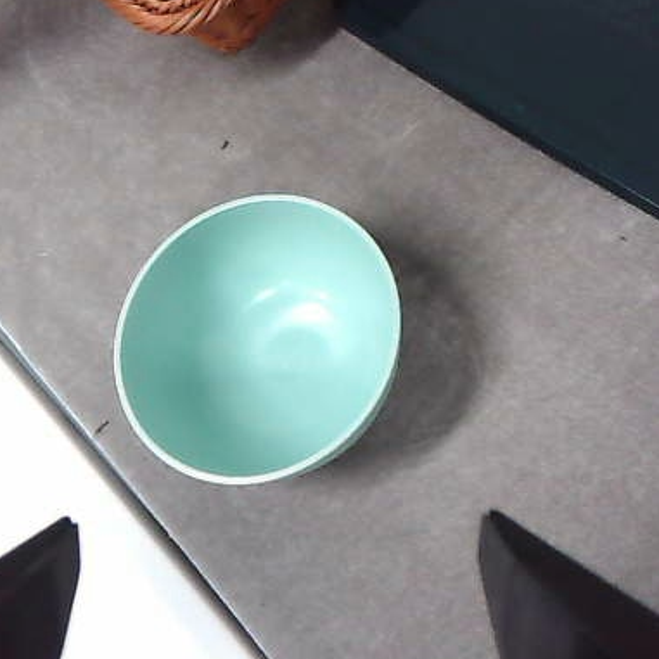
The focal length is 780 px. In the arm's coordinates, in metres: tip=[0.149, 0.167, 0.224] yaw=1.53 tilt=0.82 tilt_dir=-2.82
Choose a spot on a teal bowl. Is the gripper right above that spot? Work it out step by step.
Teal bowl: pixel (256, 338)
Going straight down, the gripper lands at: (465, 616)
Gap right in the image ≈ -0.082 m
Gap up in the image ≈ 0.121 m
Image right, in the arm's axes = (cos(yaw), sin(yaw)) = (cos(1.53), sin(1.53)) = (0.041, 0.999)
Image up, in the arm's axes = (-sin(yaw), cos(yaw)) = (-0.999, 0.041)
Move = gap right × image right + gap up × image up = -0.082 × (0.041, 0.999) + 0.121 × (-0.999, 0.041) = (-0.124, -0.077) m
New position = tip + move = (0.149, 0.167) + (-0.124, -0.077) = (0.025, 0.090) m
Distance to move = √((-0.124)² + (-0.077)²) = 0.146 m
Lined up (within 0.02 m)? 0.146 ≥ 0.02, so no
